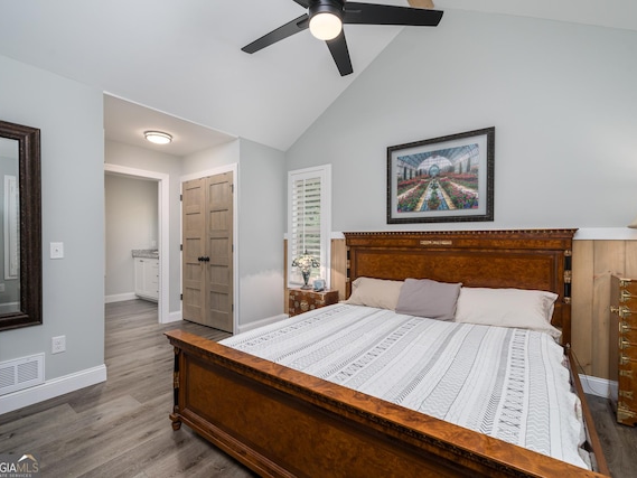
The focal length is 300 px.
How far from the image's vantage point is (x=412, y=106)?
322 cm

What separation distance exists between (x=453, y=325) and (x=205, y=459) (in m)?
1.90

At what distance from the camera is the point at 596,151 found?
2.32 meters

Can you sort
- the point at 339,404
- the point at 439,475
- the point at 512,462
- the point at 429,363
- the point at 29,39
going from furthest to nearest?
the point at 29,39, the point at 429,363, the point at 339,404, the point at 439,475, the point at 512,462

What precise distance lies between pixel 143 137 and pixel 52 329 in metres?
2.40

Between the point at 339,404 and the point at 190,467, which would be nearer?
the point at 339,404

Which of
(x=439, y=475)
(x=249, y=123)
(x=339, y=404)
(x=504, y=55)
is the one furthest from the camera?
(x=249, y=123)

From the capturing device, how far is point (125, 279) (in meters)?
6.16

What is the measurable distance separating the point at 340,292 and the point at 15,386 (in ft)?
9.70

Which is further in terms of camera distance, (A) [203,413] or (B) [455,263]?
(B) [455,263]

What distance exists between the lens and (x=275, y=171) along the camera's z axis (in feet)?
14.2

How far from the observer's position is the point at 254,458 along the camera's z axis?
150cm

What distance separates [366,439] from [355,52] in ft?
11.8

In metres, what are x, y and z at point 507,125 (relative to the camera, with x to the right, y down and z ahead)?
(1.73, -1.03, 2.67)

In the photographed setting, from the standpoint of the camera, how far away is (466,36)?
2.88 m

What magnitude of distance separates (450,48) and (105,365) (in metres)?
4.57

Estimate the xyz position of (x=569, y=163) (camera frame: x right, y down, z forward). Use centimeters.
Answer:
(209, -63, 242)

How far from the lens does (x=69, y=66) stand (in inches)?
96.1

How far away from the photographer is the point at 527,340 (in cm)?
192

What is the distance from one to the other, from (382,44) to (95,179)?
3.24 metres

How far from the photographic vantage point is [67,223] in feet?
8.28

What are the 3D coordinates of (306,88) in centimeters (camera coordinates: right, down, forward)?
(-14, -179, 356)

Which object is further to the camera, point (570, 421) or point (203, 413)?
point (203, 413)
